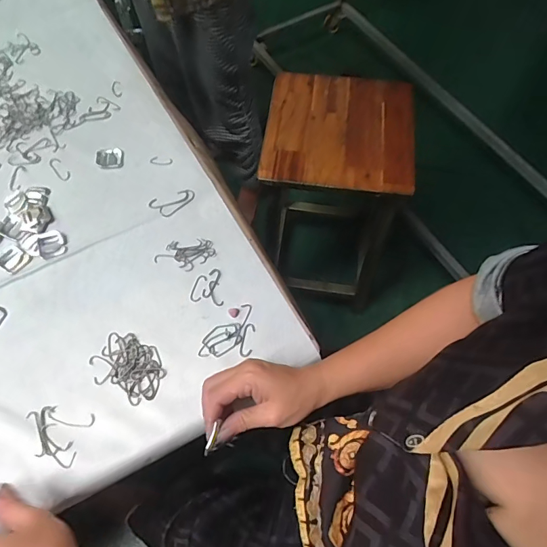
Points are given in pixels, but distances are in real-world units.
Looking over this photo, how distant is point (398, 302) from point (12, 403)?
1.192 m

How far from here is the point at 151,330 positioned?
465 mm

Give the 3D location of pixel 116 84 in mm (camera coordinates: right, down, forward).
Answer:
(-241, -289, 626)

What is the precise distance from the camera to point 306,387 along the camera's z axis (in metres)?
0.386

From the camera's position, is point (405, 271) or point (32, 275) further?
point (405, 271)

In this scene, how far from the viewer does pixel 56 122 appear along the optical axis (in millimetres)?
601

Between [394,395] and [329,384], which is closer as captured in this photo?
[394,395]

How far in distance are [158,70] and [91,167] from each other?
649 mm

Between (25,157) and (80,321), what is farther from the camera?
(25,157)

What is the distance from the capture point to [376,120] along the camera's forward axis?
0.837 metres

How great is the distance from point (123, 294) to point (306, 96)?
0.603 metres

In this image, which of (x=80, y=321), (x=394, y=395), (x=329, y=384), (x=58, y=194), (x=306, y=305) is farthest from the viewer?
(x=306, y=305)

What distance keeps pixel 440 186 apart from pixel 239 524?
124.5cm

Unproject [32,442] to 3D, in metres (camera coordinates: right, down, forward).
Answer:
(-0.243, 0.171, 0.416)

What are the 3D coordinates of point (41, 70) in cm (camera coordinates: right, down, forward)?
(-36.8, -32.3, 64.9)

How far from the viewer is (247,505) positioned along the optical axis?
563 mm

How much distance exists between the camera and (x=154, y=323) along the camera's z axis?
47.0cm

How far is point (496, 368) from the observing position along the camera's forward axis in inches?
10.58

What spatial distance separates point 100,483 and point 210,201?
340mm

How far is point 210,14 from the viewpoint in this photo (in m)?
0.824

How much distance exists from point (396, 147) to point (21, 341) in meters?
0.716

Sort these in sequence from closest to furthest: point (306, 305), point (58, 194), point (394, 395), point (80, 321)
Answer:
point (394, 395) → point (80, 321) → point (58, 194) → point (306, 305)

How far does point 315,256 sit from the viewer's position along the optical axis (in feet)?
5.182
